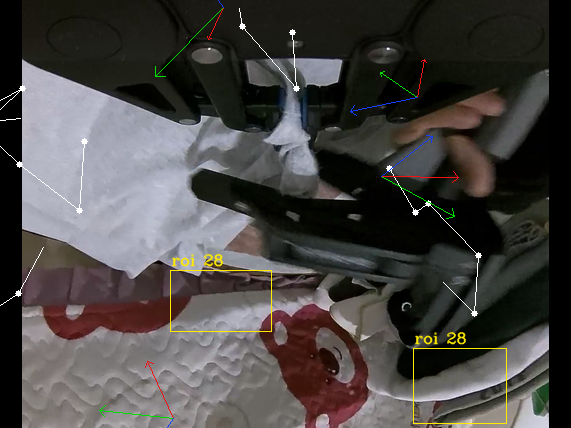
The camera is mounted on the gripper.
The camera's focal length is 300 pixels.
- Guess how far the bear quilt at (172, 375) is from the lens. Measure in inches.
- About 11.6 inches
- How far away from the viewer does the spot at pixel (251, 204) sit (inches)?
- About 6.2 inches
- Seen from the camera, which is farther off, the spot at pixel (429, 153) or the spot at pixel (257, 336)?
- The spot at pixel (257, 336)
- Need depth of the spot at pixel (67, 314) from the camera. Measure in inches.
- About 9.7 inches
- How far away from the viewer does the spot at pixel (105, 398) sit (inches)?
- About 8.8 inches
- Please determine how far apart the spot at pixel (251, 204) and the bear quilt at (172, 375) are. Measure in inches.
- About 10.4 inches
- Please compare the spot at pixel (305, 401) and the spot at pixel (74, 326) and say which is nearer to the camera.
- The spot at pixel (74, 326)
